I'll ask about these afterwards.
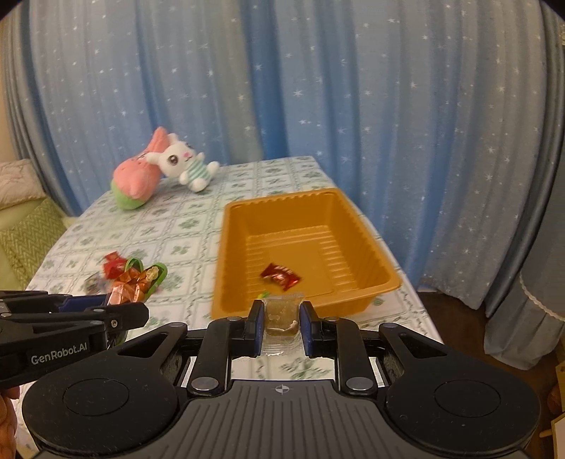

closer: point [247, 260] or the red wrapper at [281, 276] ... red wrapper at [281, 276]
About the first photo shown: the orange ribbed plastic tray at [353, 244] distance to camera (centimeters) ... 38
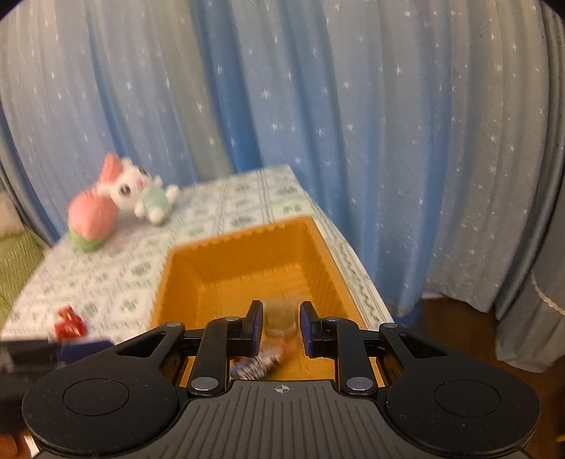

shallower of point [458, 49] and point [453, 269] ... point [458, 49]
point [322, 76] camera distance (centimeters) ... 64
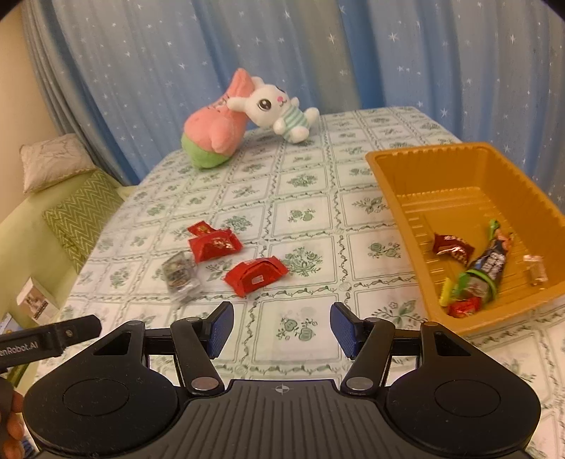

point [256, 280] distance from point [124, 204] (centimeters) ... 49
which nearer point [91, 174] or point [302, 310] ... point [302, 310]
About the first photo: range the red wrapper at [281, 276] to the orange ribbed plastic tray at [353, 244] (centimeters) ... 12
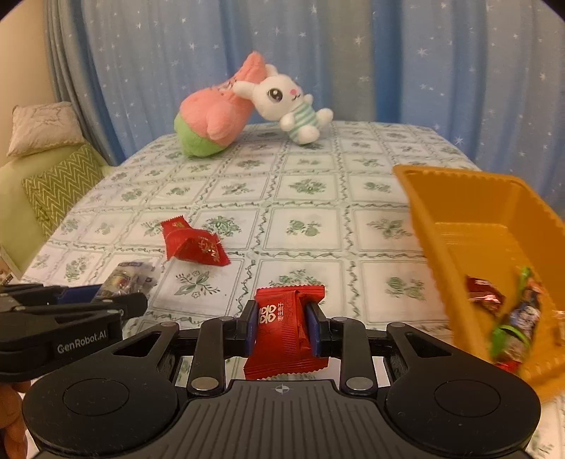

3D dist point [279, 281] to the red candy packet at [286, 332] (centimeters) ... 12
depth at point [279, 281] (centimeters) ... 24
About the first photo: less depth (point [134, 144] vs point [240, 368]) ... point [240, 368]
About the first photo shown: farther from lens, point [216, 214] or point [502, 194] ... point [502, 194]
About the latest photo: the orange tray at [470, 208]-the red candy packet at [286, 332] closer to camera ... red candy packet
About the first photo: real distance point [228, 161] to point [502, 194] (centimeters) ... 109
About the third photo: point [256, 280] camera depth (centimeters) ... 29
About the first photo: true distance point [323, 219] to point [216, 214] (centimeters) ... 23
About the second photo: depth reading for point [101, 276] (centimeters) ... 44
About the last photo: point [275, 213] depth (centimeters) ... 32
